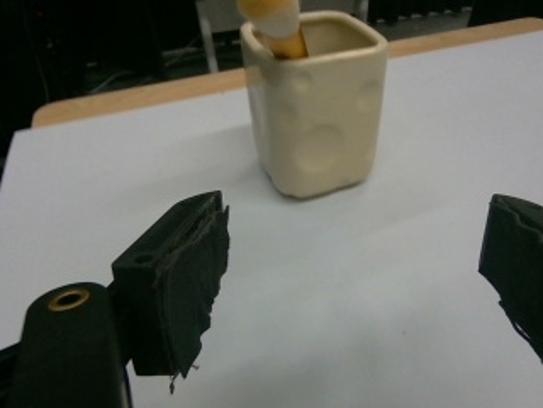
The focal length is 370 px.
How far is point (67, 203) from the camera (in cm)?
27.8
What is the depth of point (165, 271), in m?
0.067
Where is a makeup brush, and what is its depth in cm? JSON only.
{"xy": [282, 31], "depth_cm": 18.4}
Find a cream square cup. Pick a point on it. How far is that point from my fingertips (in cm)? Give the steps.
Where the fingertips would meet: pixel (352, 228), depth ≈ 11.4 cm
Cream square cup: pixel (314, 94), depth ≈ 21.8 cm
Ahead = object depth - fingertip depth = 21.8 - 11.4 = 10.4 cm
Right of the fingertips ≈ -1.3 cm
Down from the fingertips ≈ -7.3 cm
Total distance = √(ahead² + right² + down²) = √(10.4² + (-1.3)² + (-7.3)²) = 12.8 cm
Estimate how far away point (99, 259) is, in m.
0.239
